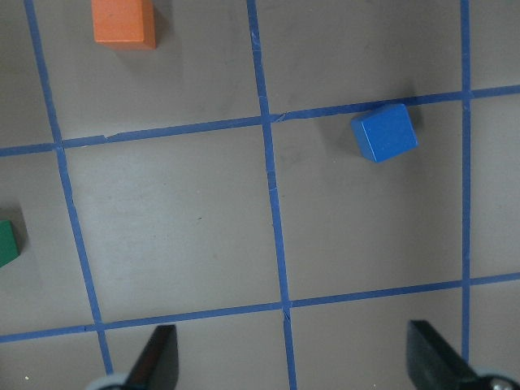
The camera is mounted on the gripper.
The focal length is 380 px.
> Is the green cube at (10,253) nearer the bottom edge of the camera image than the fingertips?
no
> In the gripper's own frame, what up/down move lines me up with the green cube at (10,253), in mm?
down by 45
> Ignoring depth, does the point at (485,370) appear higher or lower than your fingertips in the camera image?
lower
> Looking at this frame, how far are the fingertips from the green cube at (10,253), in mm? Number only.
429
